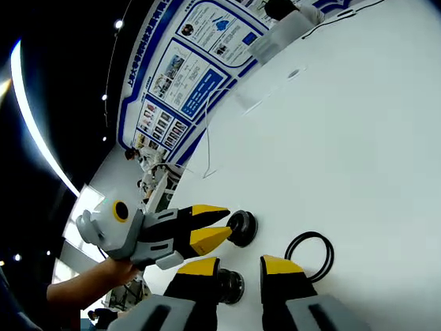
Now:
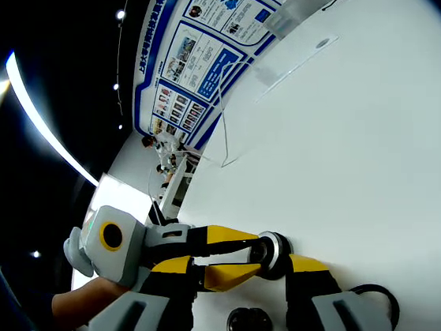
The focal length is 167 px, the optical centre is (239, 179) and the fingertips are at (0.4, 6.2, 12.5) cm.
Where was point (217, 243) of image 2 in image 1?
[199, 214]
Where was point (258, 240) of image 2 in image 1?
[232, 215]
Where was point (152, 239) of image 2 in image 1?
[149, 222]
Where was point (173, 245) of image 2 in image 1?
[166, 222]
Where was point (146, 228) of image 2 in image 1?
[144, 215]
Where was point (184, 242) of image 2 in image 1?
[175, 218]
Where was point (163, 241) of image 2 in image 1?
[158, 221]
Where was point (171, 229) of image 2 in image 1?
[164, 213]
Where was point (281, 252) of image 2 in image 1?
[248, 225]
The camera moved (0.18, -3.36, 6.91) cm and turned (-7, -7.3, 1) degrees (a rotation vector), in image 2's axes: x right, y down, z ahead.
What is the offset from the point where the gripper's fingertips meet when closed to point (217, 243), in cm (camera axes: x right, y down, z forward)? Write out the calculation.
Match in image 1: (199, 214)
Lens distortion: small
Without the rotation = (199, 214) rotated by (7, 7.3, -1) degrees = (222, 193)
Shift in y = 193 − 243 = -50 px
Pixels from centre = 193 − 179 = 14 px
Depth = (focal length × move down − pixels from centre × move ahead) ÷ shift = (167 × (-3.36) − 14 × 6.91) ÷ (-50) = (-561.12 − 96.74) ÷ (-50) = -657.86 ÷ (-50) = 13.2 cm
Right of the camera ≈ -1.9 cm
Down from the camera ≈ 5.4 cm
From the fingertips = (right, down, depth) − fingertips = (-1.9, 5.4, 13.2) − (0.4, 6.2, 12.5) = (-2.3, -0.8, 0.7) cm
Would the fingertips close on that exact spot? maybe
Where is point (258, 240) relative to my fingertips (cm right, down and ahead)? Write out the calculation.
Match in image 1: (232, 215)
Lens distortion: small
Without the rotation = (232, 215) rotated by (7, 7.3, -1) degrees = (254, 194)
Shift in y = 194 − 240 = -46 px
Pixels from centre = 194 − 179 = 15 px
Depth = (focal length × move down − pixels from centre × move ahead) ÷ shift = (167 × (-3.36) − 15 × 6.91) ÷ (-46) = (-561.12 − 103.65) ÷ (-46) = -664.77 ÷ (-46) = 14.5 cm
Right of the camera ≈ 1.7 cm
Down from the camera ≈ 5.6 cm
From the fingertips = (right, down, depth) − fingertips = (1.7, 5.6, 14.5) − (0.4, 6.2, 12.5) = (1.3, -0.6, 2.0) cm
Would the fingertips close on that exact spot? no
